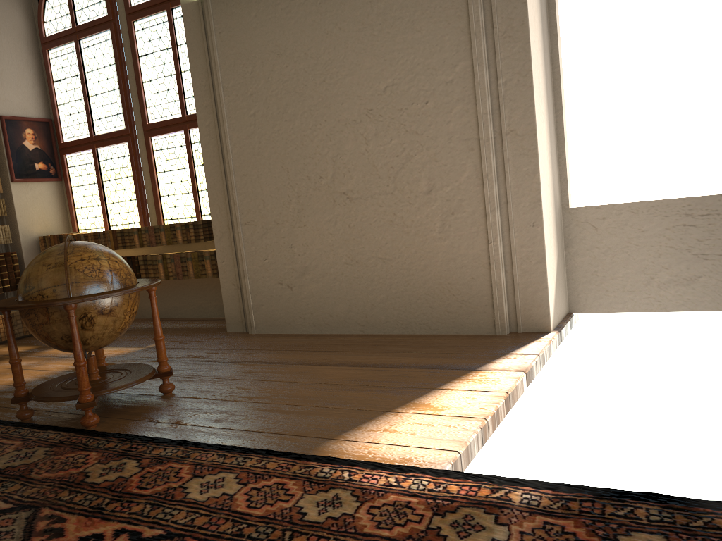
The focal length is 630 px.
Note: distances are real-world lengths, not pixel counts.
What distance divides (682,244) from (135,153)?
24.5ft

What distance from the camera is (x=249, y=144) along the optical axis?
720 cm

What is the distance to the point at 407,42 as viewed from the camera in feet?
20.1

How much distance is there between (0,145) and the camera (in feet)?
31.0

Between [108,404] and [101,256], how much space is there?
1275 millimetres

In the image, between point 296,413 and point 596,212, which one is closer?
point 296,413

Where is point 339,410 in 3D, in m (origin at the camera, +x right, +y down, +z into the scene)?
(-0.15, 0.91, 4.44)

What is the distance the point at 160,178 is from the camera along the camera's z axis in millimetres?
9249

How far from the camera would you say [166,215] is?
30.6ft

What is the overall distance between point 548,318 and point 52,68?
8.63m

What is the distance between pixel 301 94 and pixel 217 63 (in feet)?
3.94

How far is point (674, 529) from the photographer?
2475 mm

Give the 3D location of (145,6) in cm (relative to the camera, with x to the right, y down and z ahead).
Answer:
(-302, -388, 877)

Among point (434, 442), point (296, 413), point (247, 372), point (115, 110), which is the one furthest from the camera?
point (115, 110)

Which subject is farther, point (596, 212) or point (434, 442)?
point (596, 212)

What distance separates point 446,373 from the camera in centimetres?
505

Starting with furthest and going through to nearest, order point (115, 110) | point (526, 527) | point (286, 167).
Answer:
point (115, 110)
point (286, 167)
point (526, 527)

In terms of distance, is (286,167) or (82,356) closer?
(82,356)

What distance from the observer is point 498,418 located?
4165 mm

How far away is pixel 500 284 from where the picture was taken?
6093mm

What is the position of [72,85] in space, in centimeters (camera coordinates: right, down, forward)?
(-451, -309, 978)

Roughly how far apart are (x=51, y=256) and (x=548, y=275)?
172 inches

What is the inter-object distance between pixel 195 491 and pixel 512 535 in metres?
1.67
